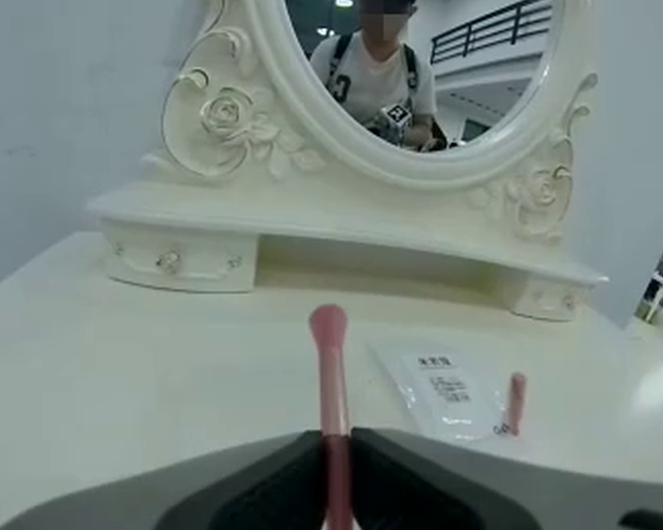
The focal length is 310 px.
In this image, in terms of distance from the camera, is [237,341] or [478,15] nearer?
[237,341]

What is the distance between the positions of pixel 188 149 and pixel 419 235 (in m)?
0.314

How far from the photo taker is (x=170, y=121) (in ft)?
1.134

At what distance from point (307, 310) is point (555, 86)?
21.03 inches

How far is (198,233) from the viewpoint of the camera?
293 mm

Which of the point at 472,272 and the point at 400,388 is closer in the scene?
the point at 400,388

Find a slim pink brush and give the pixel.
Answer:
(331, 431)

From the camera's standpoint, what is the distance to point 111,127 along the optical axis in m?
0.366

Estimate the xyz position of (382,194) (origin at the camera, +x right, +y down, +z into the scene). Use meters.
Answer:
(0.073, -0.102, 0.435)

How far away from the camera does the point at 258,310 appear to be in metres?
0.320

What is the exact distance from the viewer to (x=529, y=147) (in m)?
0.429

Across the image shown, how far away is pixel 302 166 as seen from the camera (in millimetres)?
404

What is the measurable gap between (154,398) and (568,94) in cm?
67.9

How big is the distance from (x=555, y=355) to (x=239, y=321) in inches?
15.44

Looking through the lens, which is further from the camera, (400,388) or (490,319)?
(490,319)

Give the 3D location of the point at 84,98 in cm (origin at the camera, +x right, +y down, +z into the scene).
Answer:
(-35.3, -24.3, 34.5)

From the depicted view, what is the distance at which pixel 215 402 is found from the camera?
0.662 ft

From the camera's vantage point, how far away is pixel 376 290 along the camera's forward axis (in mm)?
419
